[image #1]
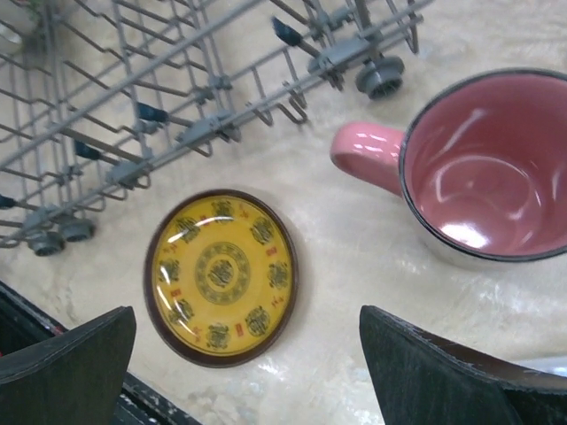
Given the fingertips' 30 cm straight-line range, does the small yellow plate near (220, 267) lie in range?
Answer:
yes
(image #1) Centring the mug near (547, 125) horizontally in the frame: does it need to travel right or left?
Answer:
left
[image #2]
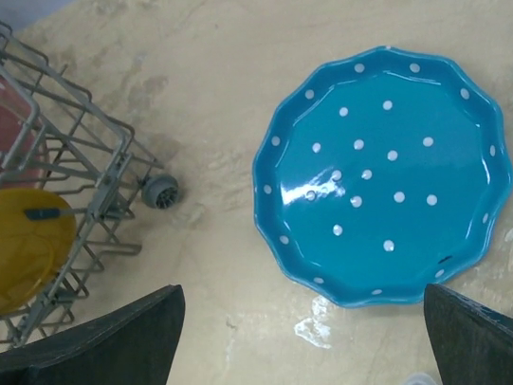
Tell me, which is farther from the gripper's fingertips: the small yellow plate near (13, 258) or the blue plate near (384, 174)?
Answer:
the small yellow plate
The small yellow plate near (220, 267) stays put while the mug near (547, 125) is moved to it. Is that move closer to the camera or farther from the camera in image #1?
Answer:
farther
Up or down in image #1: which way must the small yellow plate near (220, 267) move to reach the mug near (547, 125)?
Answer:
up
